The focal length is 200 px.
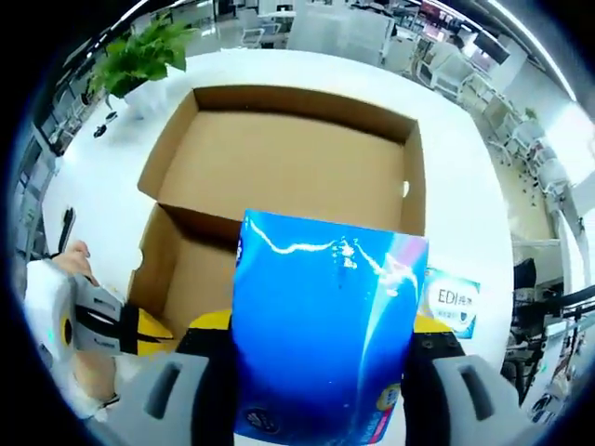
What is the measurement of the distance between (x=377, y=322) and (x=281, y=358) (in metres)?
0.04

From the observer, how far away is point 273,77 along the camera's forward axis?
24.8cm

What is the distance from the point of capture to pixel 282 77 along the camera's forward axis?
24.9cm

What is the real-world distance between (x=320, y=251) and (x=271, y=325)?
1.39 inches

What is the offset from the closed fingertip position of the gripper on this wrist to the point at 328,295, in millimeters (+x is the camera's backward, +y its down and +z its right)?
(56, -29, -6)

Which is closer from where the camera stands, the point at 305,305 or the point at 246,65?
the point at 305,305

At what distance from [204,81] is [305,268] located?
0.39m

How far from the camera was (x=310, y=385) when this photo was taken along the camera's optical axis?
6.3 centimetres

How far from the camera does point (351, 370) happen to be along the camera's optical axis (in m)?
0.06

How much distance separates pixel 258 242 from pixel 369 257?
4.4 cm

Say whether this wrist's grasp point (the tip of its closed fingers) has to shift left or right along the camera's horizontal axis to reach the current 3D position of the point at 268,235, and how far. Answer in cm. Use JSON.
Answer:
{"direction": "left", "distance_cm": 2.9}

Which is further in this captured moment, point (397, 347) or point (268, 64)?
point (268, 64)

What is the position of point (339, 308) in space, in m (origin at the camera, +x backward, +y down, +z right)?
(-0.070, 0.032, 0.010)

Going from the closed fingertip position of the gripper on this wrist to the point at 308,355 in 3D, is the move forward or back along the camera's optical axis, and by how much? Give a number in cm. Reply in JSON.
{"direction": "back", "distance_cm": 6.1}

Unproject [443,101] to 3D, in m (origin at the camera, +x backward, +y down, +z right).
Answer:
(-0.301, -0.284, 0.297)

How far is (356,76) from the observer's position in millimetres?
273

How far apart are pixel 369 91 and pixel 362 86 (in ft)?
0.06

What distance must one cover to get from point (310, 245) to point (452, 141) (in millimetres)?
319

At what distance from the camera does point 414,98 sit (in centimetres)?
27.2

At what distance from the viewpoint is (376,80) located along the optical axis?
27.7 cm

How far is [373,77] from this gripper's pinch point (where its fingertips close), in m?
0.39

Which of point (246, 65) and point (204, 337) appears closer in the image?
point (204, 337)

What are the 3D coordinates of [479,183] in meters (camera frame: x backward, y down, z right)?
(-0.214, -0.065, 0.255)

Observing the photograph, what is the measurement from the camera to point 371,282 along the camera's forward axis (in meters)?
0.07

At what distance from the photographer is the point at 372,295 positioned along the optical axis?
0.07 meters
